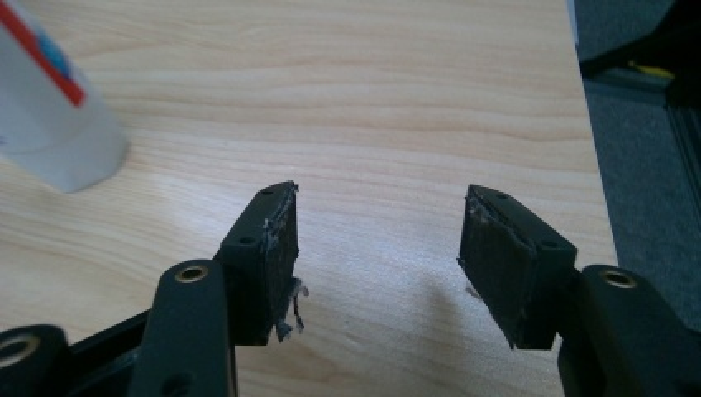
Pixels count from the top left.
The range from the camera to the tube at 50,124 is 0.119 metres.
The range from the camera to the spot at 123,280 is 0.124 metres.
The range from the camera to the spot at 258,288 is 0.072 metres.
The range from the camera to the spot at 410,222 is 0.135 metres.
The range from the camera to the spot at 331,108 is 0.169 metres.
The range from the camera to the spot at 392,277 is 0.124 metres.
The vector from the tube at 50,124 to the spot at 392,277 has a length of 0.125 metres.
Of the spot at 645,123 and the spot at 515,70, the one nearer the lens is the spot at 515,70.
